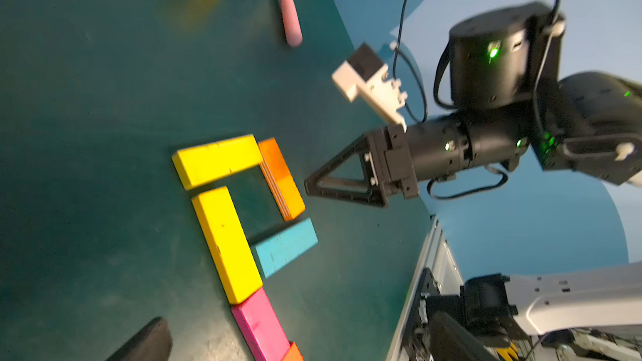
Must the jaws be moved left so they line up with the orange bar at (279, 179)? yes
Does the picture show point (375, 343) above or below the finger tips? below
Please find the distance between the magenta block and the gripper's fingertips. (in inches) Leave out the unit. 5.6
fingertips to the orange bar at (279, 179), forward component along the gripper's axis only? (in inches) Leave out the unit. 7.2
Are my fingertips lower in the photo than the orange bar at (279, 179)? yes
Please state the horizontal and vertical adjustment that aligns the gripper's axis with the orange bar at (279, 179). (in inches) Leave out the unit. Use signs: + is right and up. (-0.9, -2.0)
